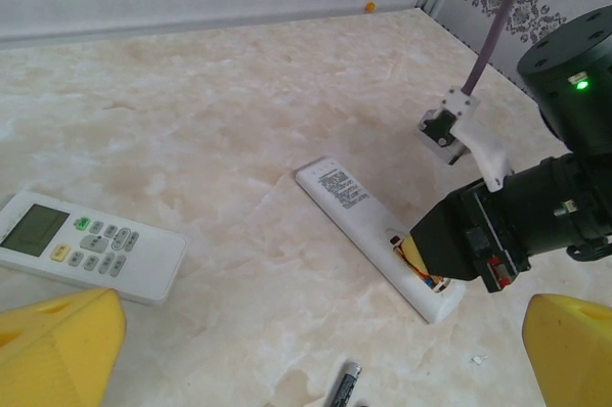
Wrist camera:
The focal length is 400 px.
Compared with the fingertips, the white remote at [67, 242] sits off to the side by 18.1 cm left.
Moving straight along its axis, the tool tip reaches the level of the white remote at [67, 242] after 15.8 cm.
